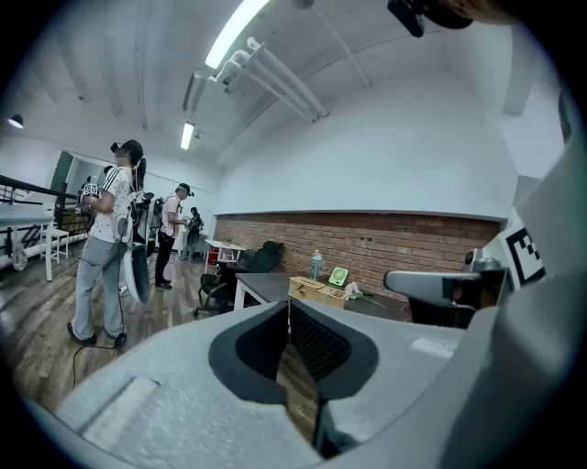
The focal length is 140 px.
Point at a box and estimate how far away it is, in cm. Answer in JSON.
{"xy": [319, 289], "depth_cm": 71.1}
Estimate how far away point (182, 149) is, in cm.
324.8
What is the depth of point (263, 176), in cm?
233.3
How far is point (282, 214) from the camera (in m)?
1.990
